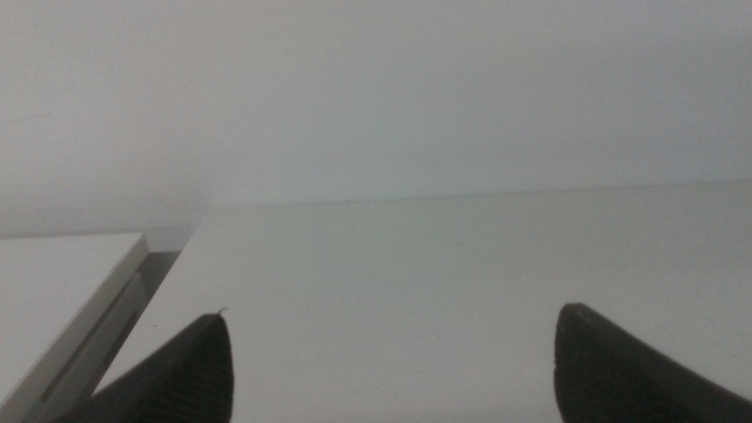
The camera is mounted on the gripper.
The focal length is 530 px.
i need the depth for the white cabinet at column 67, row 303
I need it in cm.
47.7 centimetres
